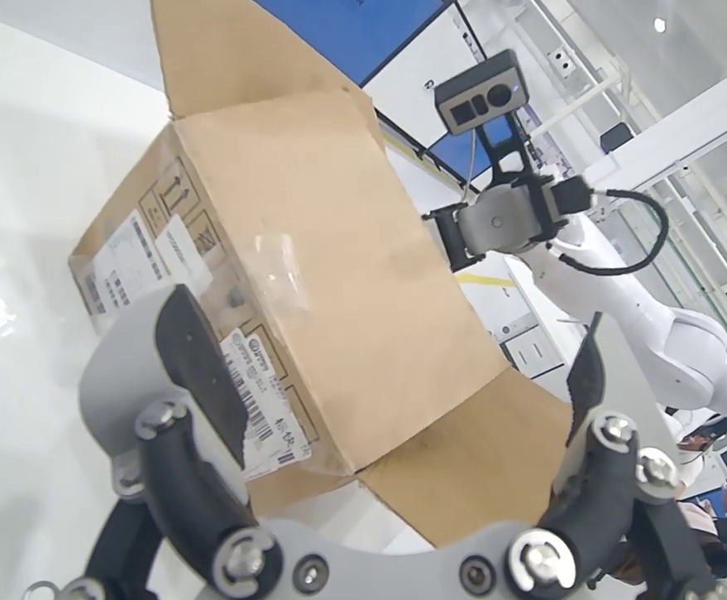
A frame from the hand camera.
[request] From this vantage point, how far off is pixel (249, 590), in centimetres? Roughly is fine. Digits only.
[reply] 6
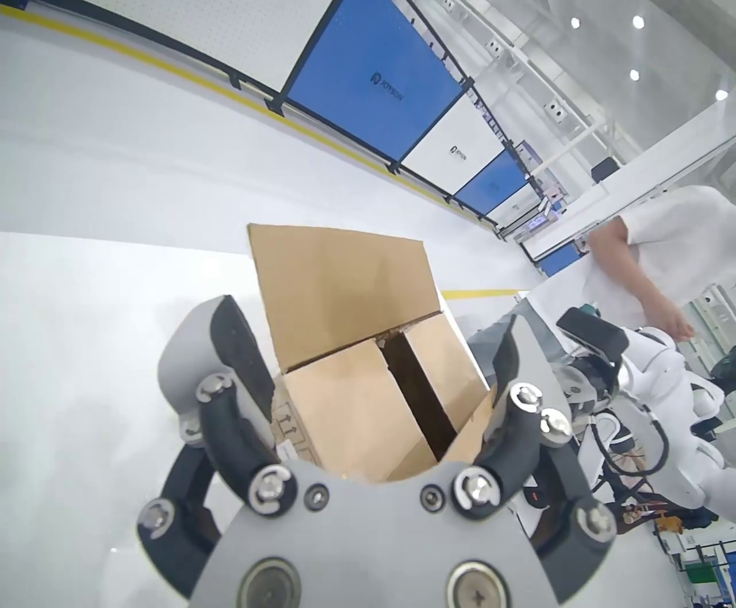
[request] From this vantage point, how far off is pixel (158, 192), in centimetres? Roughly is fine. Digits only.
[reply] 111
